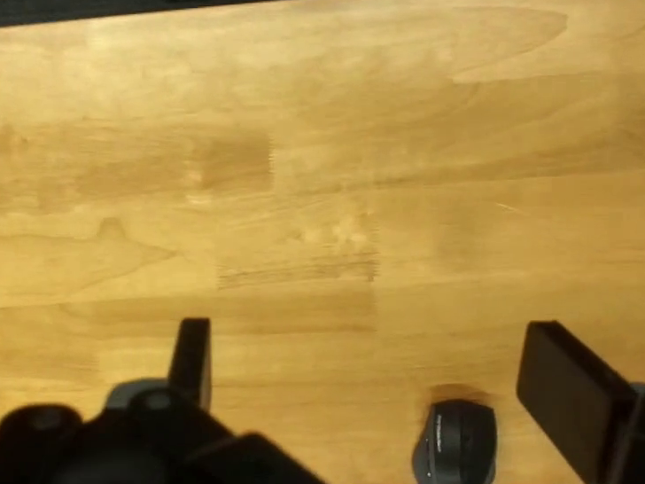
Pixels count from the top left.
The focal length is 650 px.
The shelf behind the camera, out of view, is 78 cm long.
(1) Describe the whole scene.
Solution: A light wooden surface with visible grain fills most of the view. A black computer mouse sits near the bottom edge, partly cut off by the frame. Dark gripper fingers reach in from the lower left and lower right.
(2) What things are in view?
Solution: Wooden tabletop, black computer mouse, dark gripper fingers
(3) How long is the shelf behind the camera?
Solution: 78 cm
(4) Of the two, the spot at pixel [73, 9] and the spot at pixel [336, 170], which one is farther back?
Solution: the spot at pixel [73, 9]
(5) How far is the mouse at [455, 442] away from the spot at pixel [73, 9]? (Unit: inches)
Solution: 45.4 inches
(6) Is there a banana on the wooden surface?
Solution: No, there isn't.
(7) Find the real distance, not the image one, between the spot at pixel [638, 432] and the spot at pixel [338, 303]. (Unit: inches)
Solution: 17.7 inches
